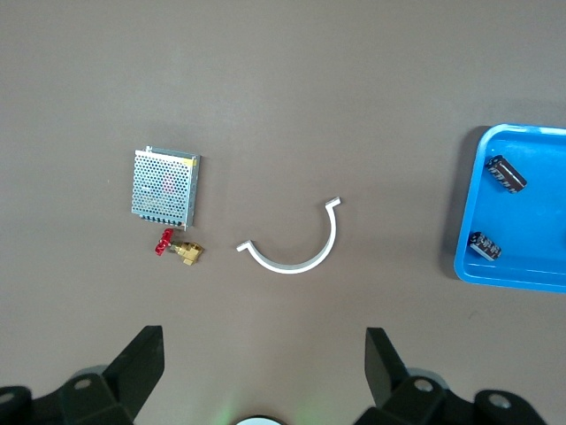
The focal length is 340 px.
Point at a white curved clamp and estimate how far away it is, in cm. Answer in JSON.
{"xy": [287, 269], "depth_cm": 61.2}
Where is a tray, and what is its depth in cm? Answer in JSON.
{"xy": [523, 221], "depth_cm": 57.9}
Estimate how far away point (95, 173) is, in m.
0.619
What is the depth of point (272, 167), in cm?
59.2
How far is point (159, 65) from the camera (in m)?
0.570
